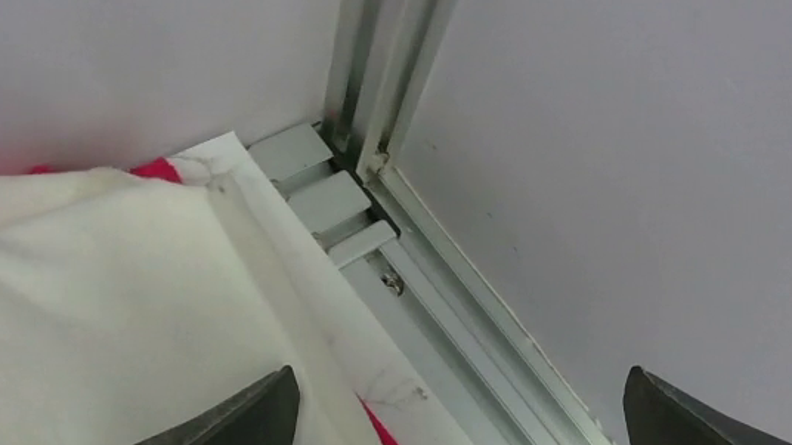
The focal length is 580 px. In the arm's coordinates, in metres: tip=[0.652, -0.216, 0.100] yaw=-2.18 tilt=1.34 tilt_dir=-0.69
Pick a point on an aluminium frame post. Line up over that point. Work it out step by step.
Aluminium frame post: pixel (393, 39)
Going straight down, the gripper lands at: (404, 441)
Offset right in the image ≈ -0.021 m
Offset up in the image ≈ 0.142 m
Image right, in the arm's axes = (cos(yaw), sin(yaw)) = (cos(-2.18), sin(-2.18)) = (-0.572, -0.820)
Image up, in the arm's axes = (-sin(yaw), cos(yaw)) = (0.820, -0.572)
Move = offset right × image right + offset up × image up = -0.021 × (-0.572, -0.820) + 0.142 × (0.820, -0.572) = (0.128, -0.064) m
Target = tip + move = (0.652, -0.216) + (0.128, -0.064) = (0.780, -0.280) m
Distance to move = √(0.128² + (-0.064)²) = 0.143 m
Lined up already (within 0.02 m)? 0.143 ≥ 0.02, so no
